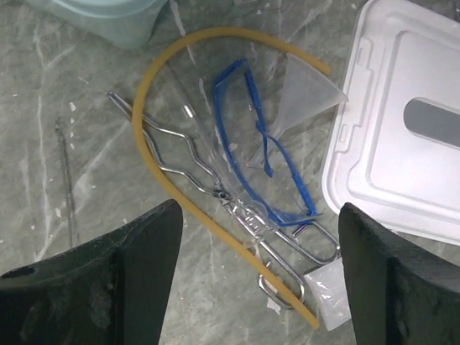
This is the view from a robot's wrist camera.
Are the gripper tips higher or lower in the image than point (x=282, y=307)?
higher
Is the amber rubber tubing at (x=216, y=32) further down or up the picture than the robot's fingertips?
up
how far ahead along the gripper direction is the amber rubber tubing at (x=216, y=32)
around 19.6 cm
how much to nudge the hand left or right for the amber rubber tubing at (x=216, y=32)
left 4.4 cm
